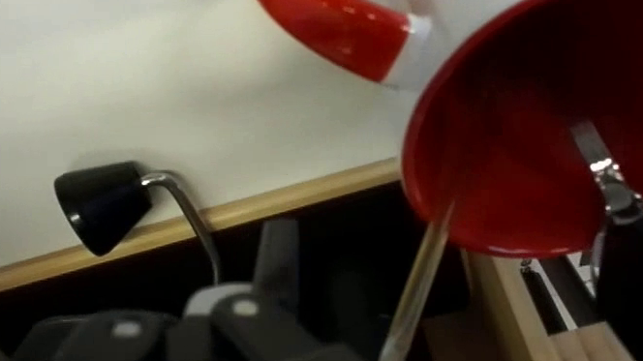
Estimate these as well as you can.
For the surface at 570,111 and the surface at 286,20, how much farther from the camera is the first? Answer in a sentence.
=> The surface at 570,111 sits deeper in the scene than the surface at 286,20, by 4.1 cm.
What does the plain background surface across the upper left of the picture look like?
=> It is a plain, pale, off-white surface bordered below by a light wooden edge.
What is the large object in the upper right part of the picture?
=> It is a glossy red container that resembles a bowl.
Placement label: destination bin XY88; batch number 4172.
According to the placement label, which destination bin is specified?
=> The specified destination bin is XY88.
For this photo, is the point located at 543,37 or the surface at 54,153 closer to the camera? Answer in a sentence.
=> Of the point located at 543,37 and the surface at 54,153, the camera is closer to the point located at 543,37.
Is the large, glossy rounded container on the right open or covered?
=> Open, with its interior visible
